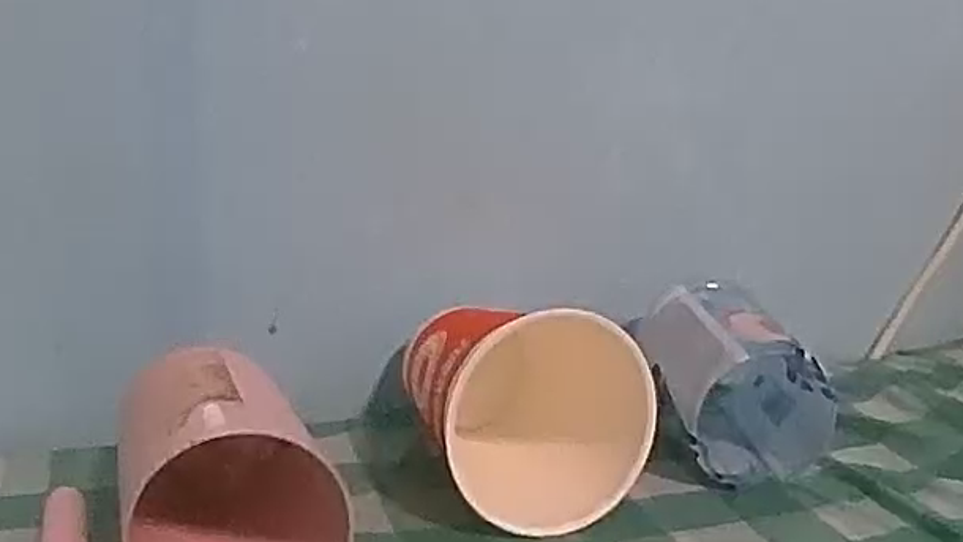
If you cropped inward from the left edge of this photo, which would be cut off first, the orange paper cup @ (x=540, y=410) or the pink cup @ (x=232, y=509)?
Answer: the pink cup
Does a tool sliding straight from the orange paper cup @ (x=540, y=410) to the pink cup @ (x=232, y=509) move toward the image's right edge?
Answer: no
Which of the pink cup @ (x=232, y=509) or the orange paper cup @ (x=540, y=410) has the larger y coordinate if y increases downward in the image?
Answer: the pink cup
